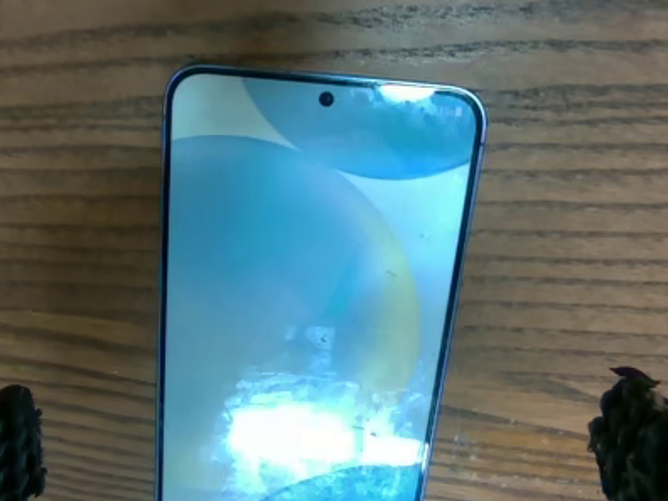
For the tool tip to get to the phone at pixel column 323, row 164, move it 0 inches to the right, 1 inch up and 2 inches forward.
